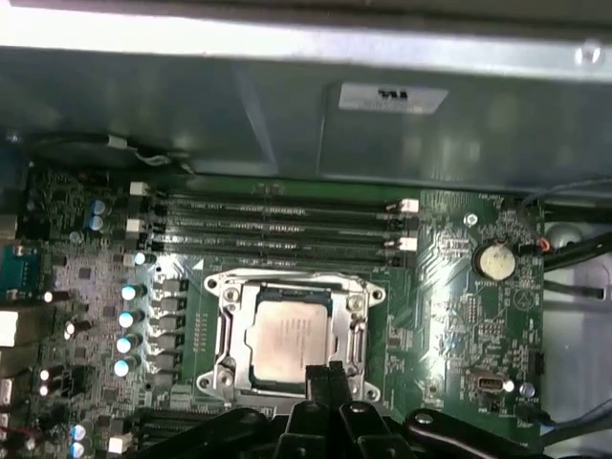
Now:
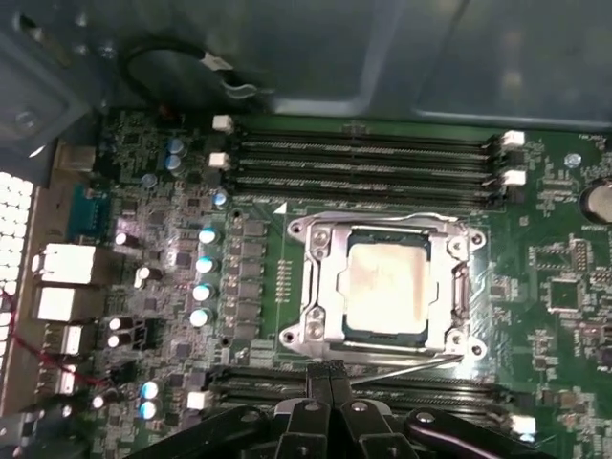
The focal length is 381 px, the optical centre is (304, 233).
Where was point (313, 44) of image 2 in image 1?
[204, 136]
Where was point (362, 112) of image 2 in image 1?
[274, 173]
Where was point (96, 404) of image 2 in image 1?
[29, 447]
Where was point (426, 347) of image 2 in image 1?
hidden
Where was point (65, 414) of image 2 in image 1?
[2, 455]
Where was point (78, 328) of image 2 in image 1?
[10, 381]
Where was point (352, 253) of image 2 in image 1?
[260, 309]
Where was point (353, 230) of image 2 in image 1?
[262, 287]
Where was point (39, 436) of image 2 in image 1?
out of view
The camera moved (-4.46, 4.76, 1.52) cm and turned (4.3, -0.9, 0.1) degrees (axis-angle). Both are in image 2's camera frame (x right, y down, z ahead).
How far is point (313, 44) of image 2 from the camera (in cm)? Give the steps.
Match in image 1: (204, 136)
Lens distortion: small
Without the rotation = (204, 136) rotated by (-4.3, 0.9, -0.1) degrees = (212, 166)
Disparity in y = 166 - 44 = 122 px
Pixels from centre = 166 - 233 = -67 px
Depth = (focal length * move down - pixels from centre * move ahead) / disparity = (381 * 4.76 - (-67) * 1.52) / 122 = (1813.56 - (-101.84)) / 122 = 1915.4 / 122 = 15.7 cm
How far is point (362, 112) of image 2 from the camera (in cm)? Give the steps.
Match in image 1: (274, 173)
Lens distortion: small
Without the rotation = (274, 173) rotated by (-4.3, 0.9, -0.1) degrees = (280, 202)
Disparity in y = 202 - 112 = 90 px
Pixels from centre = 202 - 233 = -31 px
Depth = (focal length * move down - pixels from centre * move ahead) / disparity = (381 * 4.76 - (-31) * 1.52) / 90 = (1813.56 - (-47.12)) / 90 = 1860.68 / 90 = 20.7 cm
